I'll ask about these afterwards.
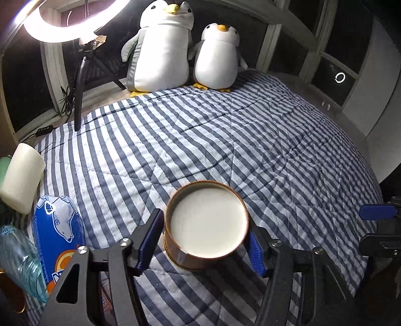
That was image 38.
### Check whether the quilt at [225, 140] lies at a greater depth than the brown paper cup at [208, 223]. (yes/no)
yes

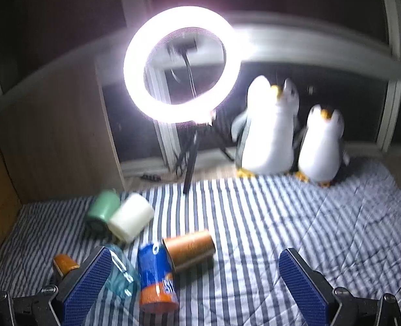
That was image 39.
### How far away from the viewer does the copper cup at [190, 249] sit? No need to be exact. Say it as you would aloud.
thirteen inches

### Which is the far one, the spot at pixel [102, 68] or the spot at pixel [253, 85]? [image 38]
the spot at pixel [253, 85]

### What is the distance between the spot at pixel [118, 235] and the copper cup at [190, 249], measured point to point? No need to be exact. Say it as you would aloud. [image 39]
seven inches

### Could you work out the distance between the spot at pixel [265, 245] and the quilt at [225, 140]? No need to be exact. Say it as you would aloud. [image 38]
eight inches

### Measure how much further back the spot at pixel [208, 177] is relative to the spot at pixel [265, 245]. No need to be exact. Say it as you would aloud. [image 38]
five inches

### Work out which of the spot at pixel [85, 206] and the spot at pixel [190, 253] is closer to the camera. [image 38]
the spot at pixel [190, 253]

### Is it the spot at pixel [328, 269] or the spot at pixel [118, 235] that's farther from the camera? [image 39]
the spot at pixel [118, 235]

